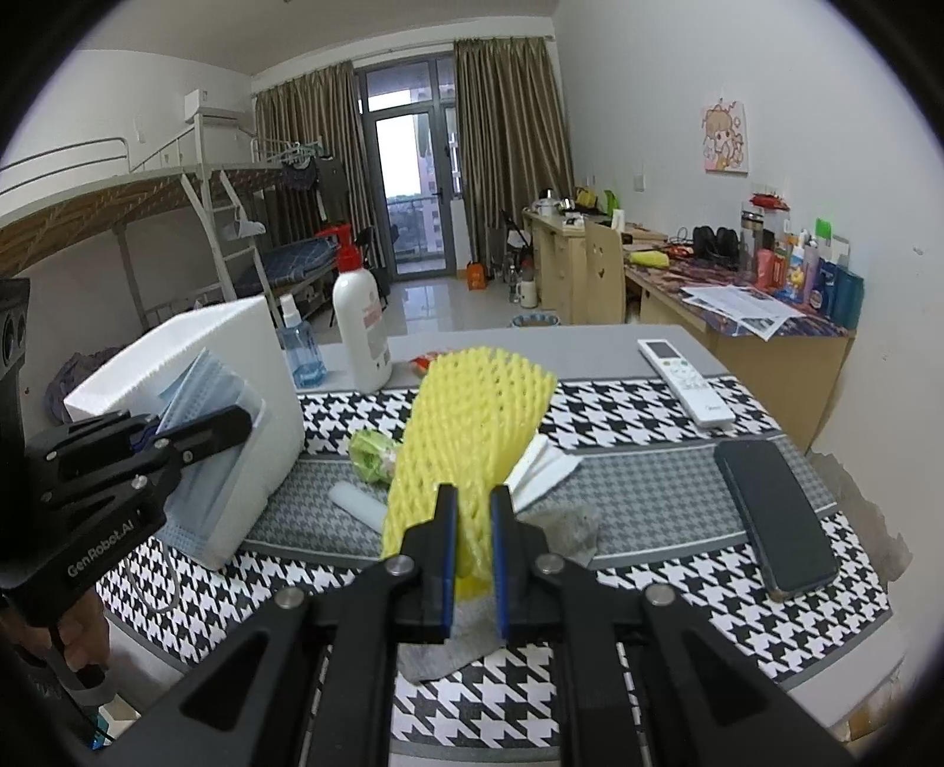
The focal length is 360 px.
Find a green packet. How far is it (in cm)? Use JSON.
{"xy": [369, 458], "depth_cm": 28.9}
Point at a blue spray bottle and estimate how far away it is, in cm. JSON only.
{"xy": [298, 348], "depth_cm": 43.8}
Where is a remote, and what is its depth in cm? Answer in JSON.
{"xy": [688, 381], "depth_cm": 35.7}
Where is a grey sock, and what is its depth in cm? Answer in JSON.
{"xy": [561, 525], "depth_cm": 22.0}
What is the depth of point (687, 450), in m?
0.294
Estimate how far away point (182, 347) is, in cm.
19.0
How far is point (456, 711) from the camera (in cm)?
14.2
